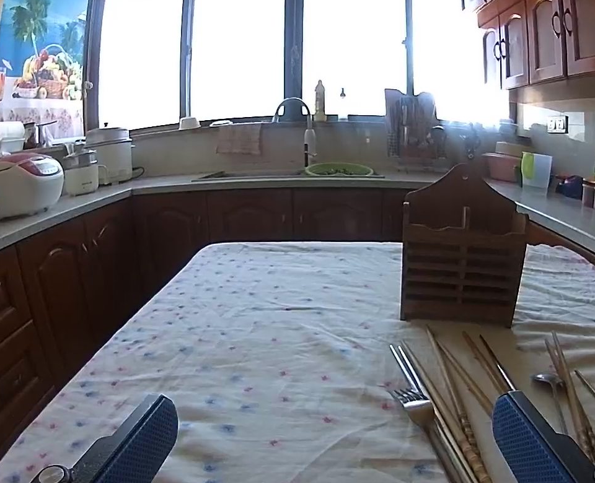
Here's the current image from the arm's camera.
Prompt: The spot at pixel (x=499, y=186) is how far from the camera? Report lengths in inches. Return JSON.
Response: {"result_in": 54.9}

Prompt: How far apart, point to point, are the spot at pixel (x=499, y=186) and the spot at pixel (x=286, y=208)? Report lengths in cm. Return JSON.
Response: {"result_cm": 87.2}

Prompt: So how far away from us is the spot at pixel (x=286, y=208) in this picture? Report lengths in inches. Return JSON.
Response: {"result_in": 59.7}

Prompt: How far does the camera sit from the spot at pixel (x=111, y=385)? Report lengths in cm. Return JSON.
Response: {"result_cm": 31.5}

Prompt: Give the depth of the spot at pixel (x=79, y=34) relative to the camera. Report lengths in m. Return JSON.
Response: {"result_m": 1.893}

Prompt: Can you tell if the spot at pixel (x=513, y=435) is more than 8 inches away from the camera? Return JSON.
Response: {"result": false}

